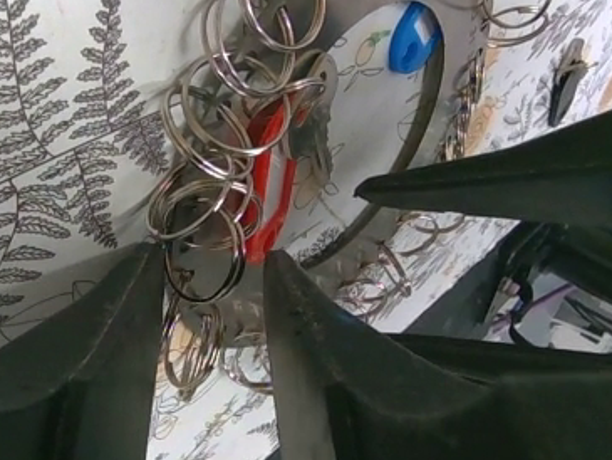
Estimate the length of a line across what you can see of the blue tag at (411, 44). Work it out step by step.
Real span ≈ 1.9 cm
Edges: (397, 71), (430, 10)
Span in pixels = √((430 - 397)² + (71 - 10)²) = 69 px
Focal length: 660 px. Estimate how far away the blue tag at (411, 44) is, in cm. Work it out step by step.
Distance = focal length × real span / span in pixels = 660 × 1.9 / 69 = 18.2 cm
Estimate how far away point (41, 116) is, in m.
0.112
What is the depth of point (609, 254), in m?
0.443
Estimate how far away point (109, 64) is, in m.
0.117
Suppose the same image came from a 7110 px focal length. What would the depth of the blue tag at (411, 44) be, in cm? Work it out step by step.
Distance = focal length × real span / span in pixels = 7110 × 1.9 / 69 = 195.8 cm
